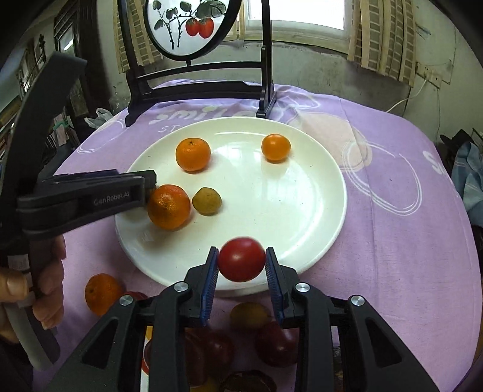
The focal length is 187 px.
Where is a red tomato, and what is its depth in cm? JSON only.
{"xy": [241, 259], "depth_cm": 10.3}
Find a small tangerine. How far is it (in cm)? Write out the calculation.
Location: (276, 147)
Opposite edges: (261, 148), (291, 148)
Apparent size = 291 - 261 = 30 px
Real size: about 3.8 cm
Distance from the camera = focal length * real size / apparent size = 187 * 3.8 / 30 = 23.7 cm
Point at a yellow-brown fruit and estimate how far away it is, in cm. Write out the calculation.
Location: (207, 200)
Opposite edges: (197, 192), (218, 212)
Apparent size = sqrt((218 - 197)^2 + (212 - 192)^2) = 29 px
Real size: about 2.9 cm
Distance from the camera = focal length * real size / apparent size = 187 * 2.9 / 29 = 18.7 cm
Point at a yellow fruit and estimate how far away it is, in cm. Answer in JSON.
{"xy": [248, 315], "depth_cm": 11.9}
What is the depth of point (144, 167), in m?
0.223
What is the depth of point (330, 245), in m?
0.131
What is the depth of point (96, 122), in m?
0.832
